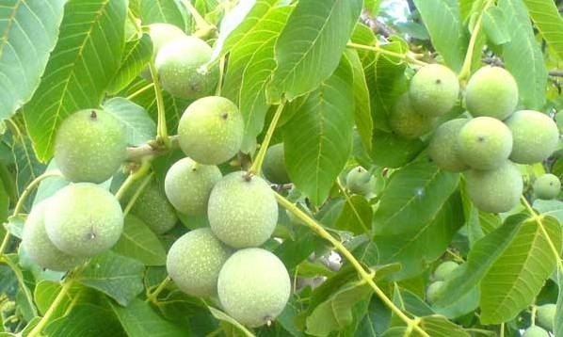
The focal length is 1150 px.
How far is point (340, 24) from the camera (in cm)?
66.9
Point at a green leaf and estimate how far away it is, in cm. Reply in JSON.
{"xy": [321, 136], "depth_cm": 77.2}
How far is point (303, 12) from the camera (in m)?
0.66
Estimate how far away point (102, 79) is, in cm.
67.9
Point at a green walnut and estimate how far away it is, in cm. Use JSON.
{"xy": [84, 219], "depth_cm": 64.7}
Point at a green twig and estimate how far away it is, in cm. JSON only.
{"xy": [159, 107], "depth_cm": 71.1}
